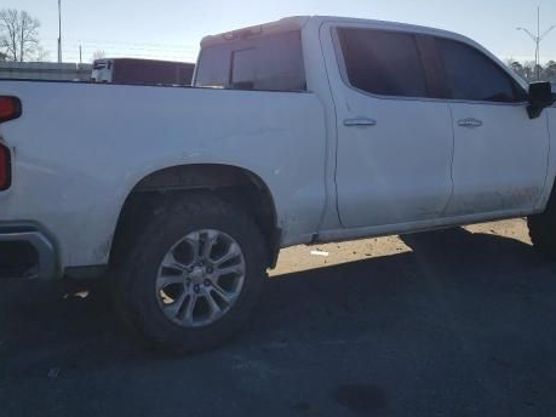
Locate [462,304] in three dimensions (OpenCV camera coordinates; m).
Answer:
(1.37, 0.71, 4.40)

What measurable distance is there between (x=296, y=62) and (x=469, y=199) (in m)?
1.77

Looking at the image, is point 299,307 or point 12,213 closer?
point 12,213

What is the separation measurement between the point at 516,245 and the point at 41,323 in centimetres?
476

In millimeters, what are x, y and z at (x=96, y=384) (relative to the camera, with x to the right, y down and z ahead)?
(-954, 924, 3062)

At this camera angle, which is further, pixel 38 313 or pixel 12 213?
pixel 38 313

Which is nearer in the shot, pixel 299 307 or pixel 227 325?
pixel 227 325

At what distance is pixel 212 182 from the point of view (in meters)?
3.50

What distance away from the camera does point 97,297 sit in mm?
4436

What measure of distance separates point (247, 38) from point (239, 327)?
2283mm

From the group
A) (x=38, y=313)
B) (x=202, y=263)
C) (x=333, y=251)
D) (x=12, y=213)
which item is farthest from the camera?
(x=333, y=251)

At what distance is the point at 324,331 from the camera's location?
385cm

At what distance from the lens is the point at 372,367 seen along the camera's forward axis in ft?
10.9

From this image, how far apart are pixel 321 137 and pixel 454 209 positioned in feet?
4.78

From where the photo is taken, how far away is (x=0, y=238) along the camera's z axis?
2.78 m

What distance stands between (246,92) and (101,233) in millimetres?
1169

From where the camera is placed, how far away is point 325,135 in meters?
3.75

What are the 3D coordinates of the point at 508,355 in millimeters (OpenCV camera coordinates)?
(1353, 864, 3502)

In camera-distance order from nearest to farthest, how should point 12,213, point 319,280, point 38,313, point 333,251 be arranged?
point 12,213, point 38,313, point 319,280, point 333,251

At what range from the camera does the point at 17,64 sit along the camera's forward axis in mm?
24689

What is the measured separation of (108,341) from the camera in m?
3.62

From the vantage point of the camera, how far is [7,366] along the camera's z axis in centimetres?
326

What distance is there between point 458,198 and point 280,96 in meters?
1.79
